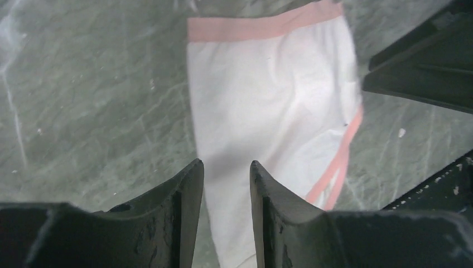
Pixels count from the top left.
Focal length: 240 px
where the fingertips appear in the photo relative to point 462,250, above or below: above
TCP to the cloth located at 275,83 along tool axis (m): 0.078
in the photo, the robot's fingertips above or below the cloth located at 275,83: below
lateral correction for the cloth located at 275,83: right
